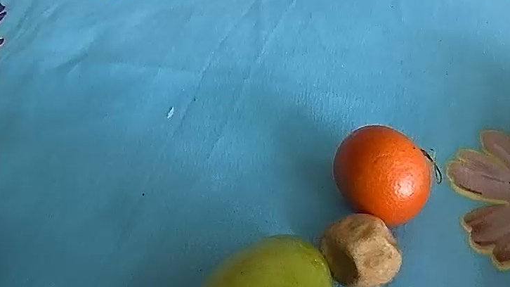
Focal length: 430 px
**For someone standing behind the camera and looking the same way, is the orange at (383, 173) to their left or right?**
right

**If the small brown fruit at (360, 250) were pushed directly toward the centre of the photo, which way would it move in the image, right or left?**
left

